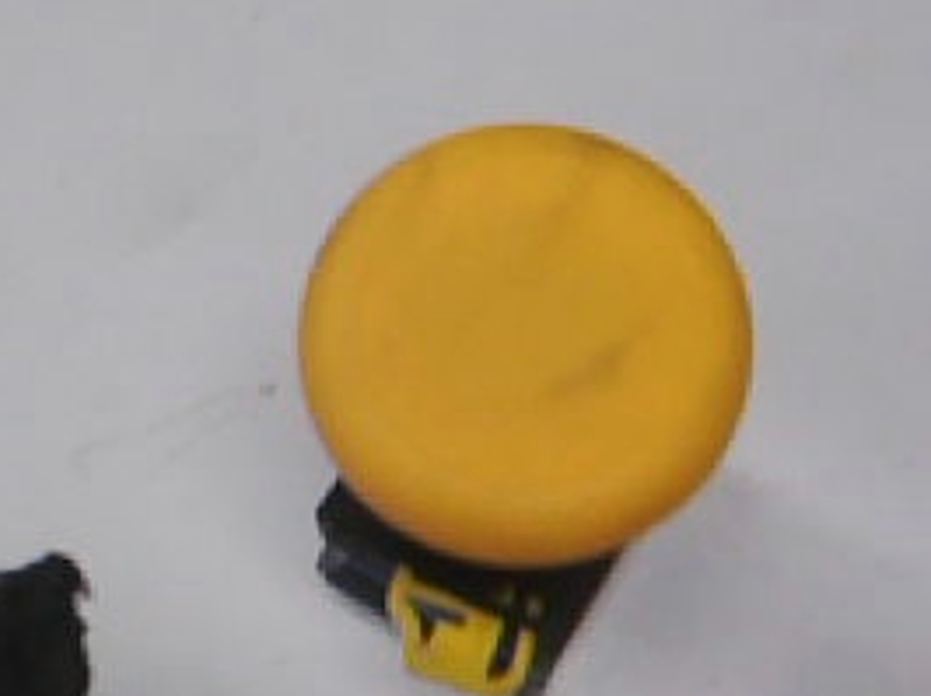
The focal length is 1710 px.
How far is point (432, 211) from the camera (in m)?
0.146
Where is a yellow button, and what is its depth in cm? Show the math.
Pixel: (523, 306)
Opposite edges: (302, 346), (750, 346)
Apparent size = 750 - 302 = 448 px
Physical size ≈ 3.7 cm
Depth = focal length · physical size / apparent size = 1710 · 3.7 / 448 = 14.1 cm
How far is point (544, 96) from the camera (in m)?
0.234
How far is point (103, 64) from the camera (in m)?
0.227
